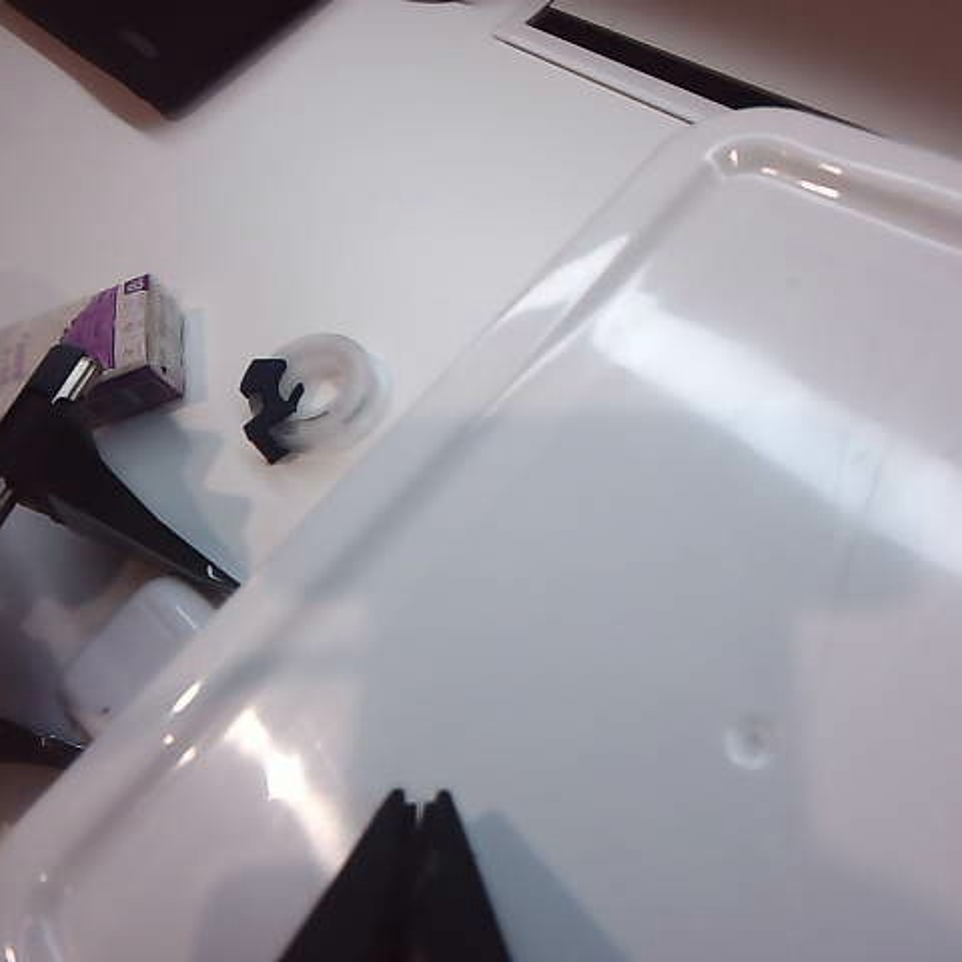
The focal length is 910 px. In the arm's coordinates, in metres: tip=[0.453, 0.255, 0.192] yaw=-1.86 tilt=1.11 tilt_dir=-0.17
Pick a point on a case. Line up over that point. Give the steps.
Case: at (129, 658)
Spot straight below the gripper: (626, 953)
Offset right in the image ≈ -0.163 m
Offset up in the image ≈ 0.086 m
Image right, in the arm's axes = (cos(yaw), sin(yaw)) = (cos(-1.86), sin(-1.86)) = (-0.285, -0.958)
Image up, in the arm's axes = (-sin(yaw), cos(yaw)) = (0.958, -0.285)
Move = offset right × image right + offset up × image up = -0.163 × (-0.285, -0.958) + 0.086 × (0.958, -0.285) = (0.129, 0.132) m
New position = tip + move = (0.453, 0.255) + (0.129, 0.132) = (0.582, 0.387) m
Distance to move = √(0.129² + 0.132²) = 0.185 m
Lined up to begin with (within 0.02 m)? 0.185 ≥ 0.02, so no
